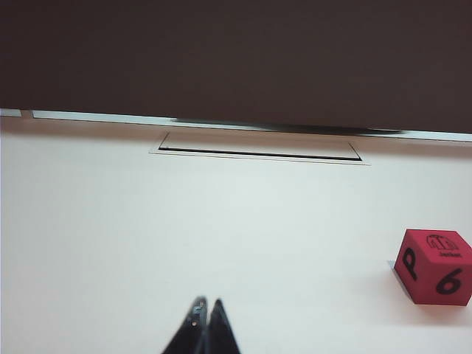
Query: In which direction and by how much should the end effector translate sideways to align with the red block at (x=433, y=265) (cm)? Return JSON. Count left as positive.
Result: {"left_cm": -17.5}
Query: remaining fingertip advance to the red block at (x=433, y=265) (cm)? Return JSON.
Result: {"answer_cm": 15.9}
